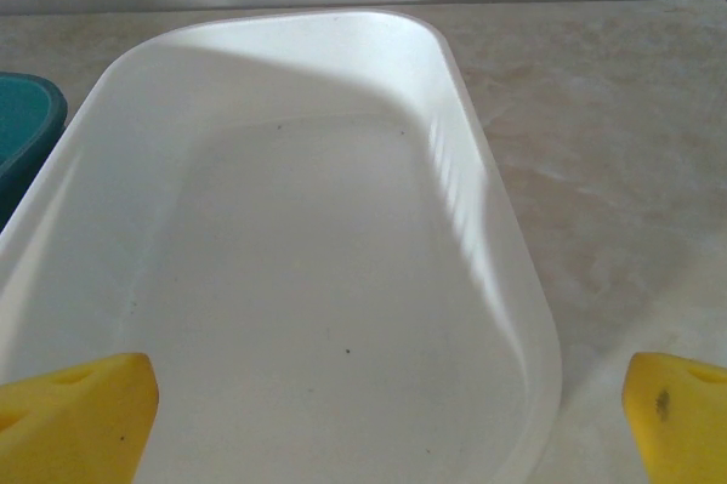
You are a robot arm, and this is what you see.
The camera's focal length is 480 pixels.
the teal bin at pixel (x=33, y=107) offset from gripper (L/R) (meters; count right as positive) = -0.18
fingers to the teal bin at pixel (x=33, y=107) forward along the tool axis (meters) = 0.16
